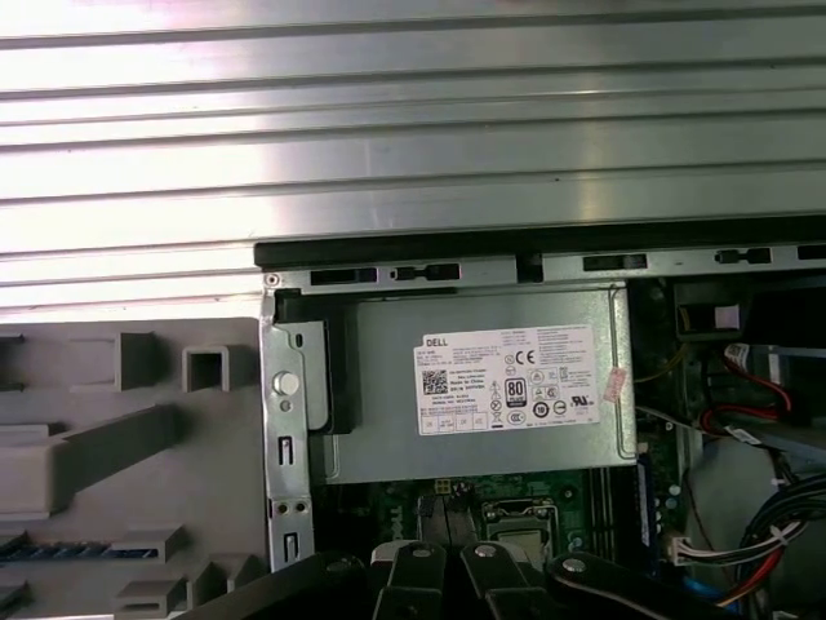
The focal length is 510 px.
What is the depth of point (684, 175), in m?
0.381
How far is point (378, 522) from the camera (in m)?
0.346
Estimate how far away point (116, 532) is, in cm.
36.0
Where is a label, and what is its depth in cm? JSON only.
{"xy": [497, 380], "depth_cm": 21.7}
